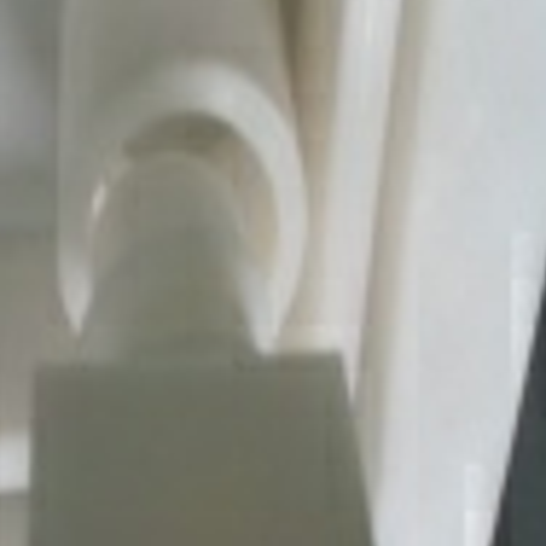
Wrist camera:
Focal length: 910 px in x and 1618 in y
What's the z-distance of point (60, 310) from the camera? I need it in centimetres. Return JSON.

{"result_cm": 14.6}

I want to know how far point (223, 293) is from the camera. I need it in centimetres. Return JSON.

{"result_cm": 9.0}

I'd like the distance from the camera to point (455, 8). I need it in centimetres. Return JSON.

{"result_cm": 11.4}

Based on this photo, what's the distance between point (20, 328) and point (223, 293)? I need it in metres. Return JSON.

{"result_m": 0.065}

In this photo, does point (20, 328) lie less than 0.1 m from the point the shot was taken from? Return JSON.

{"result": false}

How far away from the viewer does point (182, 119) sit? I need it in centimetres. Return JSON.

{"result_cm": 11.5}

